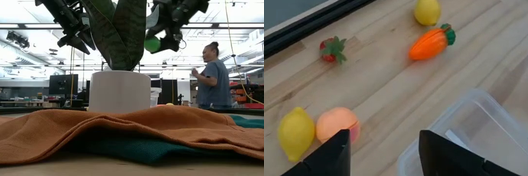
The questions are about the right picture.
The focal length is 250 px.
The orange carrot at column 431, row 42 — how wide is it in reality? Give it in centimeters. 3.8 cm wide.
